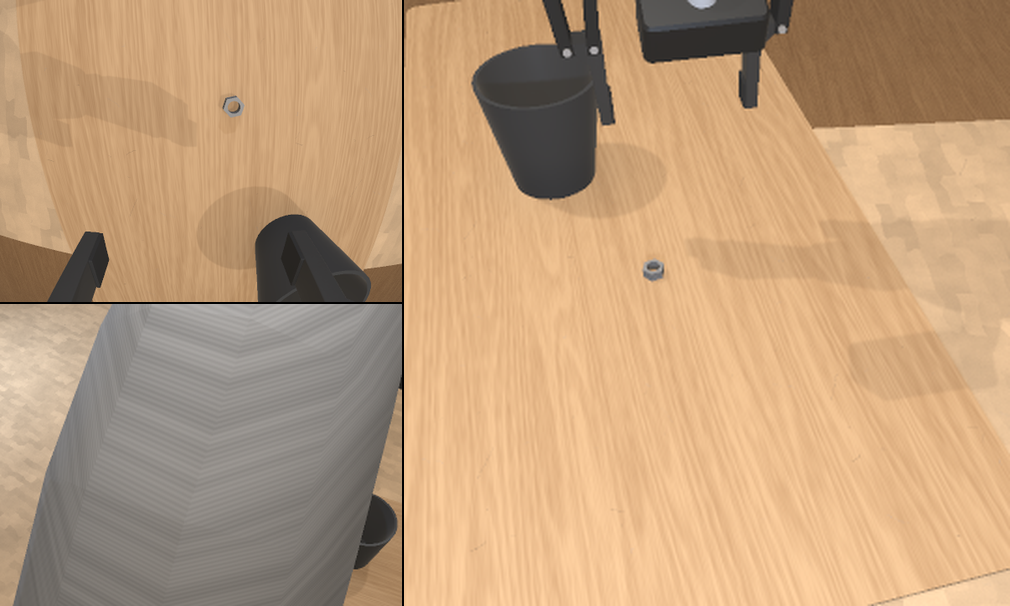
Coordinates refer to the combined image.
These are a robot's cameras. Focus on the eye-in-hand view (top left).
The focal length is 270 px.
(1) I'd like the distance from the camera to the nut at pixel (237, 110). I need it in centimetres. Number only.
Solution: 18.0
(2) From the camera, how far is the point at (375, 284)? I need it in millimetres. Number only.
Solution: 1303
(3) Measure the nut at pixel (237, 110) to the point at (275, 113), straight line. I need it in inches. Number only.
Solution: 1.1
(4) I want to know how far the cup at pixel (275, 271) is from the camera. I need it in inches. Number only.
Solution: 6.5
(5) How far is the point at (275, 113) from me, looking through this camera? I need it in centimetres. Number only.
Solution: 18.6
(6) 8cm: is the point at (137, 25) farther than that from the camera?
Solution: Yep.
